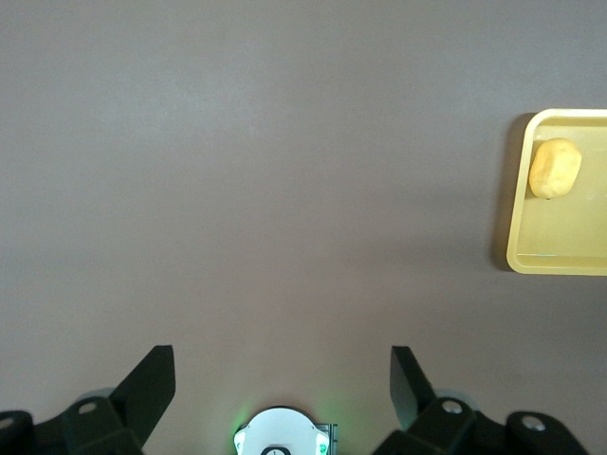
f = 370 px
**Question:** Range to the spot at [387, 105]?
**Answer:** 22.7 inches

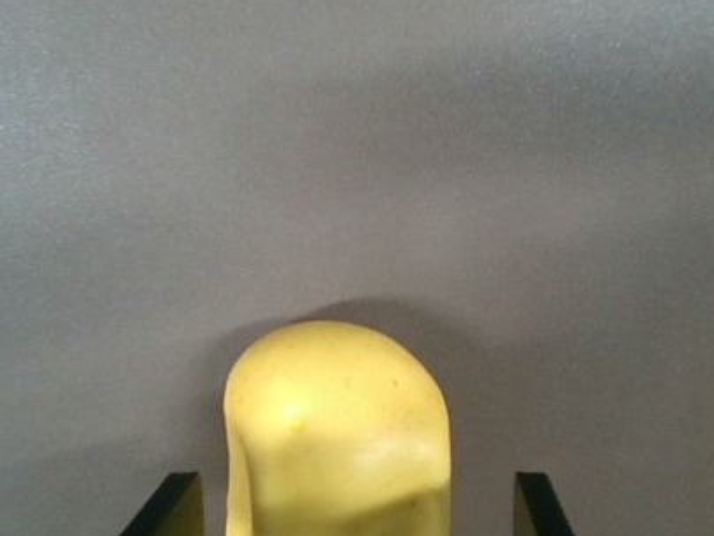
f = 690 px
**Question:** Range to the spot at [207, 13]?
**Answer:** 6.7 inches

